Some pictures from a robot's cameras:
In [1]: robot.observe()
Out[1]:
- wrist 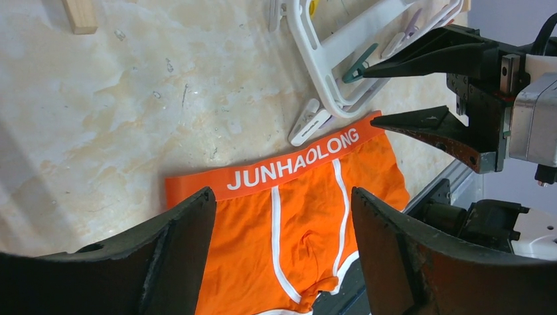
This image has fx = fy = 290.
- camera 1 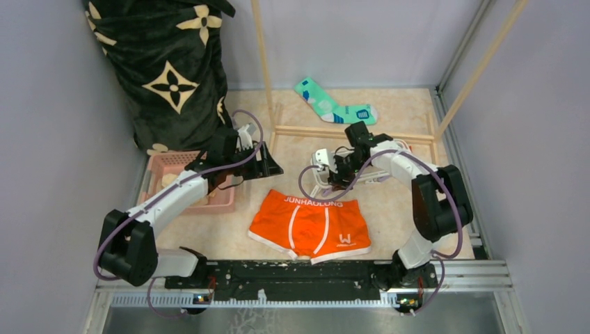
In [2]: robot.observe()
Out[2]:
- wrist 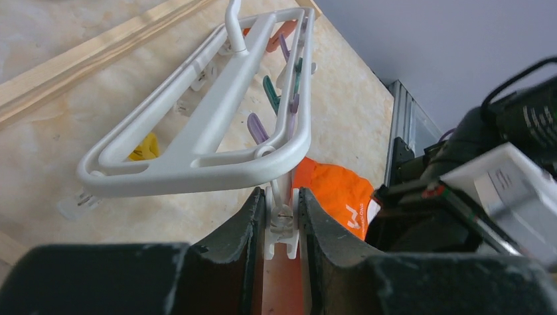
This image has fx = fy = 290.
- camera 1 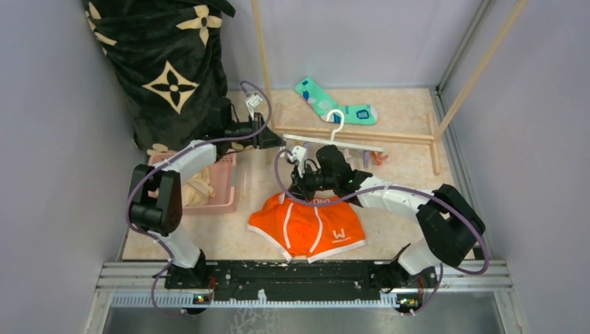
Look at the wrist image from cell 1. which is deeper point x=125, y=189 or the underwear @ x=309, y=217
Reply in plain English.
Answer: The underwear @ x=309, y=217 is farther.
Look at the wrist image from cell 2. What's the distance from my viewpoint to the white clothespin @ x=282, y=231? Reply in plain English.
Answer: Roughly 13.4 centimetres.
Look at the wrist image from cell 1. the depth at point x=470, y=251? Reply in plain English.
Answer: 6.9 centimetres from the camera.
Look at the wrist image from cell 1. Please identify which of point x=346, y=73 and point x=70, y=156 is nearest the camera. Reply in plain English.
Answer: Point x=70, y=156 is closer to the camera.
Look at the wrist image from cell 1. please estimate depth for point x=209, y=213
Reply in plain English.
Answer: About 13.7 centimetres.
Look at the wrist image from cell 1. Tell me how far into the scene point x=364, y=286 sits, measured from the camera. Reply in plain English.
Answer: Around 44.5 centimetres.
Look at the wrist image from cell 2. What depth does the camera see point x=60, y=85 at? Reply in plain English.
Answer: Roughly 25.2 centimetres.
